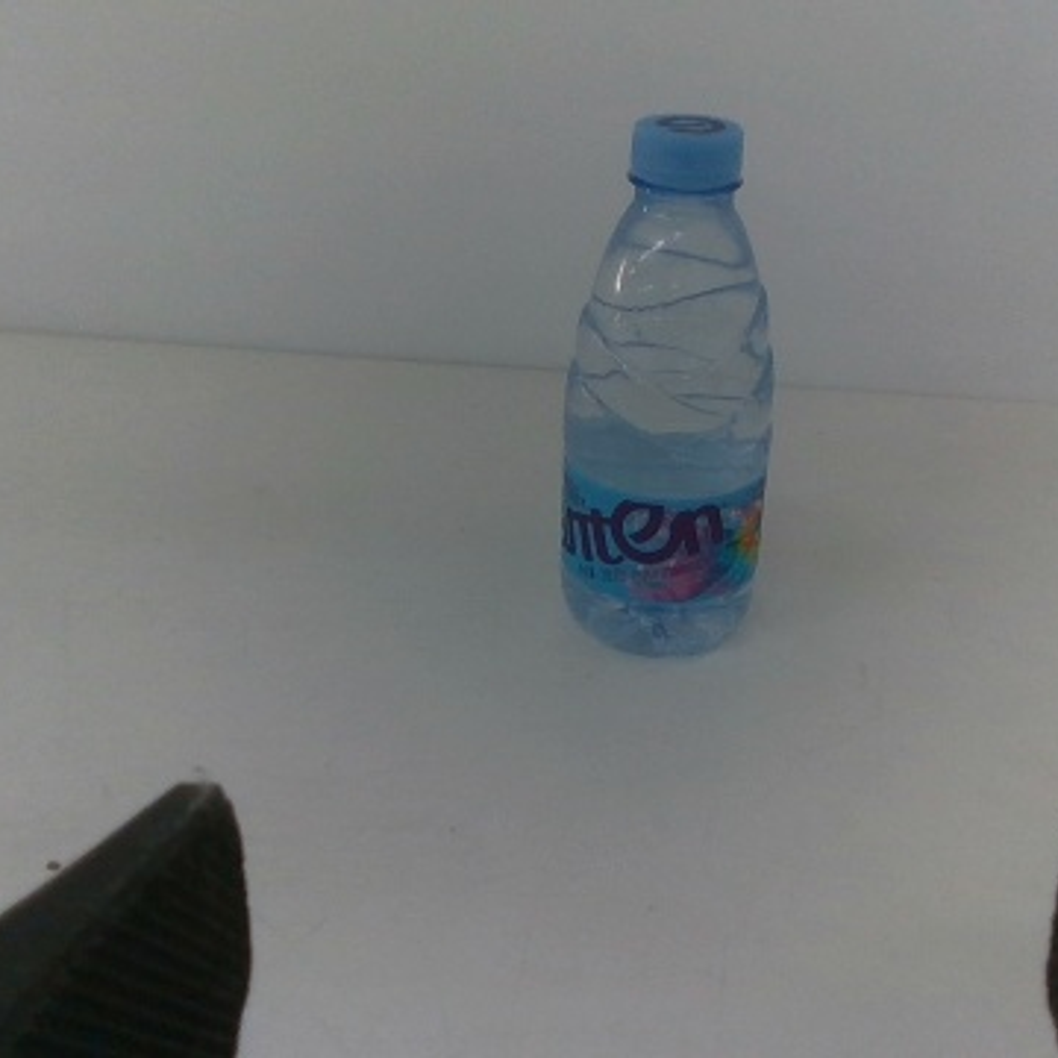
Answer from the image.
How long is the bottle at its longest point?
16.7 cm

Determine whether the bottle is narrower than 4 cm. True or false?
false

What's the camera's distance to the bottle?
39.0 cm

